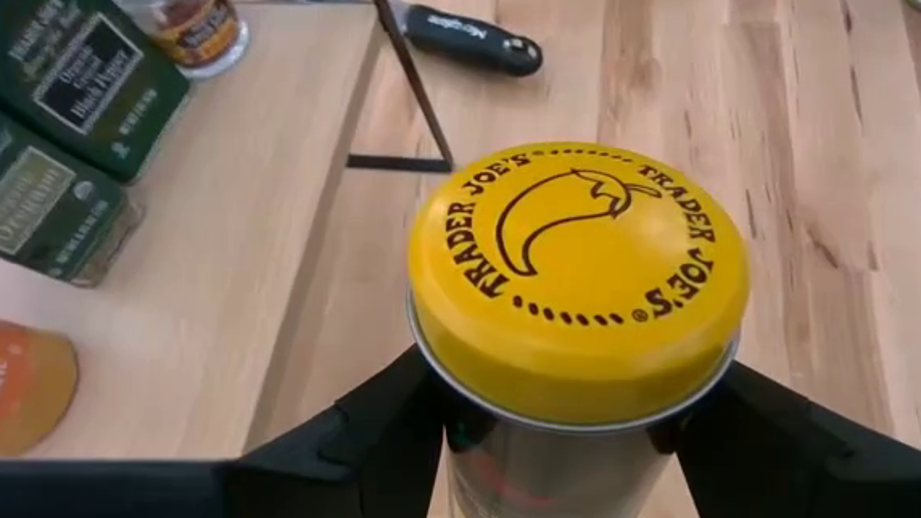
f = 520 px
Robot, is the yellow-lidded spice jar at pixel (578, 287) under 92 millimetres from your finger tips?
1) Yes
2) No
1)
